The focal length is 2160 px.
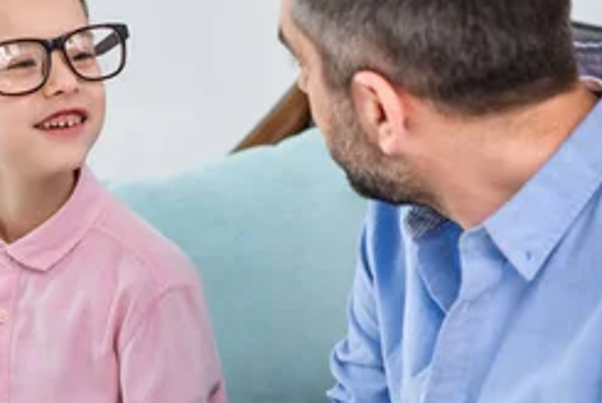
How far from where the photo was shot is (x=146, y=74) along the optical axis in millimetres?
3021

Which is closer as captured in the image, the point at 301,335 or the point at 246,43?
the point at 301,335

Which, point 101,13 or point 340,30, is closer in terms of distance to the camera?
point 340,30

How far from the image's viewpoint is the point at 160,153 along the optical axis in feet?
9.96

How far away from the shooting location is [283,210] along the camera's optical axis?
7.62 feet

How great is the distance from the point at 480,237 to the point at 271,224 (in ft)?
2.64

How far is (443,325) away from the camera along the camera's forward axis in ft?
5.09

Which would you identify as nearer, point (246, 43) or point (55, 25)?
point (55, 25)

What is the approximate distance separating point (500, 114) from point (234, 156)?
98 centimetres

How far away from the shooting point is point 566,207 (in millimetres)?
1475

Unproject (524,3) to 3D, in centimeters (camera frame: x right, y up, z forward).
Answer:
(15, 13, 142)

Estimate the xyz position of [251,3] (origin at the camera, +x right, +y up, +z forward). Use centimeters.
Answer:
(-7, 26, 286)

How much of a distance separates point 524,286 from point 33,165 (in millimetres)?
539

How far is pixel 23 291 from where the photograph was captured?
1.94 metres

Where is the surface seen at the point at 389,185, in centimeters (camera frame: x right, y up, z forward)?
(6, 1, 153)

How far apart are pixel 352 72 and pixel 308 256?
32.6 inches

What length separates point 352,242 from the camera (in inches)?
90.6

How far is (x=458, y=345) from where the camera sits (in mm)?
1538

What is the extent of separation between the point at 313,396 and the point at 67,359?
39 centimetres

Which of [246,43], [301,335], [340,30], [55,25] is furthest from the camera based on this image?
[246,43]

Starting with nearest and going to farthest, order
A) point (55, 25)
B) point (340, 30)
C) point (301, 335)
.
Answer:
point (340, 30) < point (55, 25) < point (301, 335)

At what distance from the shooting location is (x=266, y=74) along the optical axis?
2859mm

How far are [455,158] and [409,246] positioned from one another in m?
0.15
